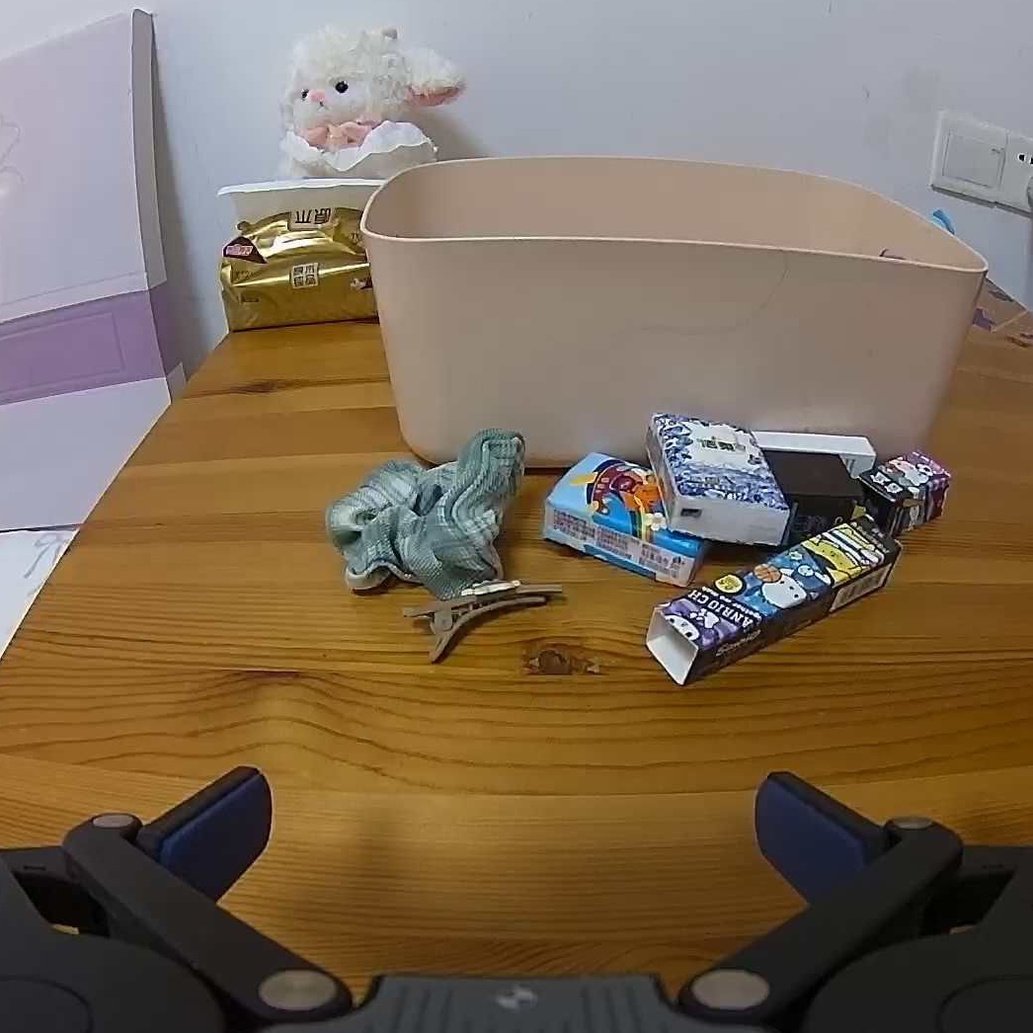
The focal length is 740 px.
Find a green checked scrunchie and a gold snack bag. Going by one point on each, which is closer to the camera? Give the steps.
Green checked scrunchie: at (432, 514), depth ≈ 26.7 cm
Gold snack bag: at (298, 272), depth ≈ 47.6 cm
Compare the depths: 26.7 < 47.6
Closer: green checked scrunchie
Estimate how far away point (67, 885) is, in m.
0.081
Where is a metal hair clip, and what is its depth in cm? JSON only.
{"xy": [481, 607], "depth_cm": 26.9}
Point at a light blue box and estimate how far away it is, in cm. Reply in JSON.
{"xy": [619, 523], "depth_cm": 28.6}
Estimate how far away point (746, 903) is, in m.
0.193
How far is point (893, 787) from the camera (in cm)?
21.7
